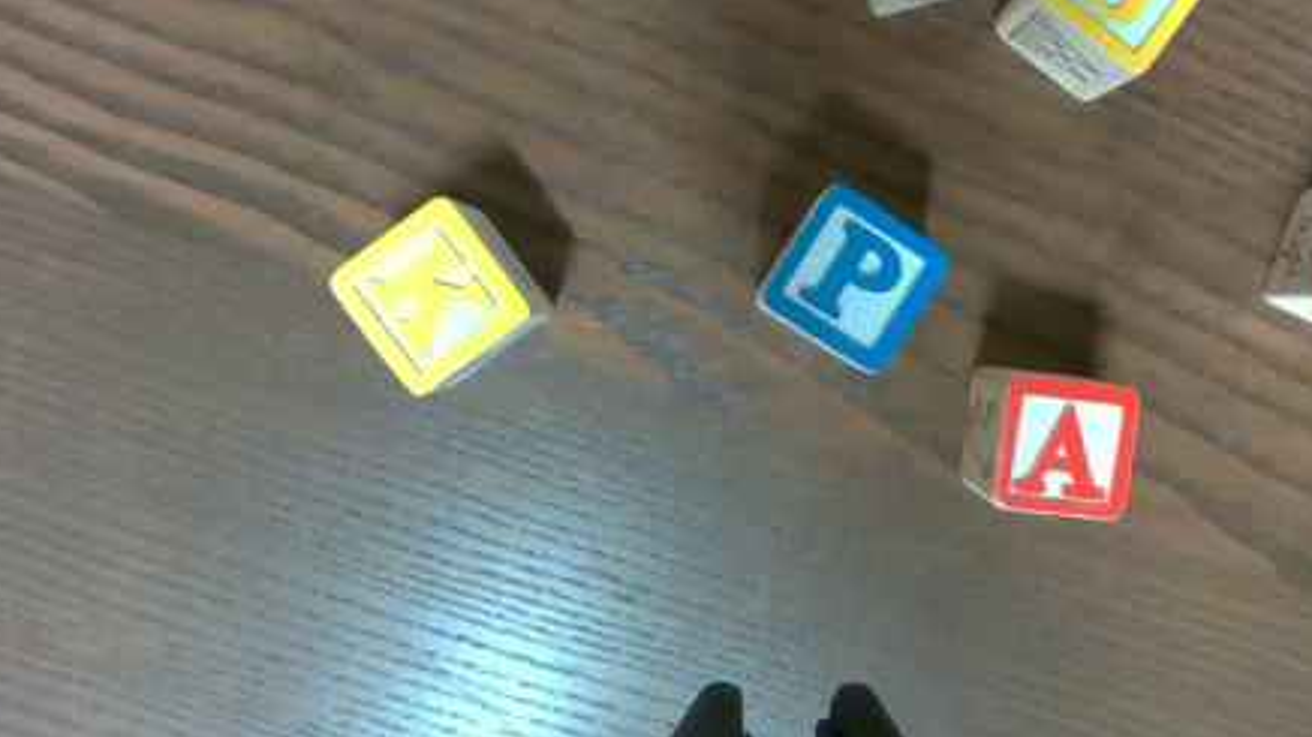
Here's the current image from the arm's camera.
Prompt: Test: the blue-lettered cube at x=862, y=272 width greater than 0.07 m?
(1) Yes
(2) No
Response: 2

